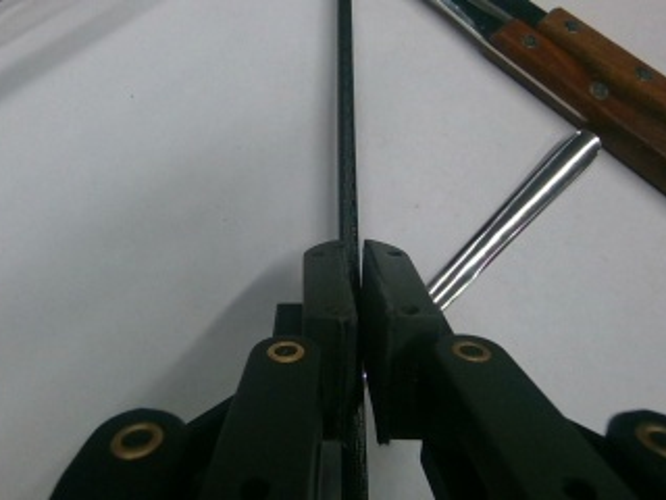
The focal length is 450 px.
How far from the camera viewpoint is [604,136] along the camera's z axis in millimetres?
144

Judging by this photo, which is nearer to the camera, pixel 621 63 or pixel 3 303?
pixel 3 303

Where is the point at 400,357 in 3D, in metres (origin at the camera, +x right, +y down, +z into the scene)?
(0.011, 0.018, 0.076)

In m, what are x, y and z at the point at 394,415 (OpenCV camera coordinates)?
(0.010, 0.028, 0.077)

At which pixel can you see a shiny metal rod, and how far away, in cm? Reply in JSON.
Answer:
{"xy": [517, 221], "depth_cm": 13.2}

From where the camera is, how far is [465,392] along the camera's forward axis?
0.061 meters

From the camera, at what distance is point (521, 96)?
150 millimetres

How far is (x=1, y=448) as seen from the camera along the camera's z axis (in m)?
0.090

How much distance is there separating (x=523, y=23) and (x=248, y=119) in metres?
0.097

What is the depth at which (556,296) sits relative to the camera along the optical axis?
0.125m

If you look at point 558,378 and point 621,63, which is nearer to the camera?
point 558,378

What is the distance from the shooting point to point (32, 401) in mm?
94

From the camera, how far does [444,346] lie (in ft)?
0.233

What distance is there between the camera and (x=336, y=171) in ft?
0.421

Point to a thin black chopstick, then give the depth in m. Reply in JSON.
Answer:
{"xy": [344, 126], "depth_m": 0.133}

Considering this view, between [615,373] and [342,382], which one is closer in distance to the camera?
[342,382]

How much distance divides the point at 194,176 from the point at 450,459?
0.092 metres

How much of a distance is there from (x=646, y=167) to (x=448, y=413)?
0.121 meters

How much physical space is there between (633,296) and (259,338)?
0.104 m
